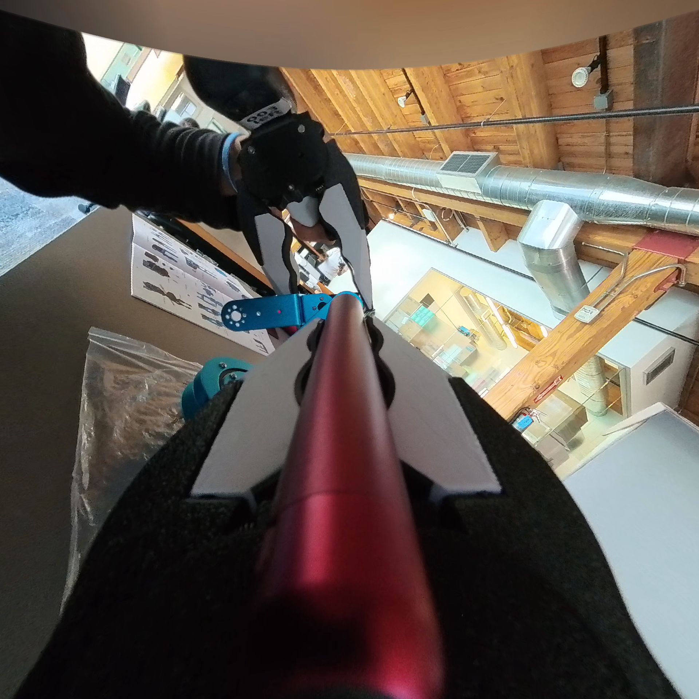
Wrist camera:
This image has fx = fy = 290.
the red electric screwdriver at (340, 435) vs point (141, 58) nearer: the red electric screwdriver at (340, 435)
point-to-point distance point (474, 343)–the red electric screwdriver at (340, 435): 5.07 m
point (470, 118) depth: 3.58 m
